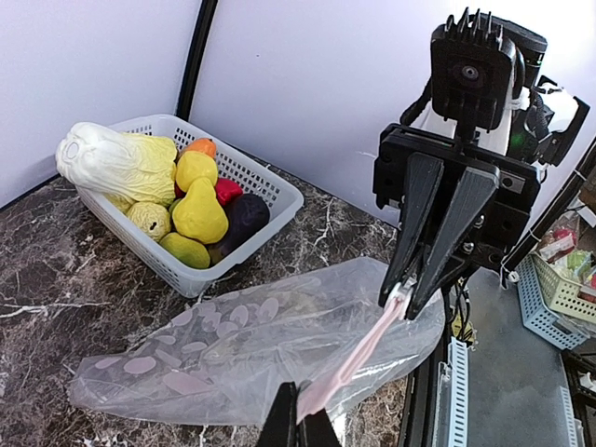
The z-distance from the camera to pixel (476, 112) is 0.123 m.
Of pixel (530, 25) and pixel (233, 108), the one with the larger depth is pixel (233, 108).
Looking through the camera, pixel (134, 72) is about 0.597 m away.
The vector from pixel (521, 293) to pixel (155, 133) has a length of 0.962 m.
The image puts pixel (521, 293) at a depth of 0.685 m.
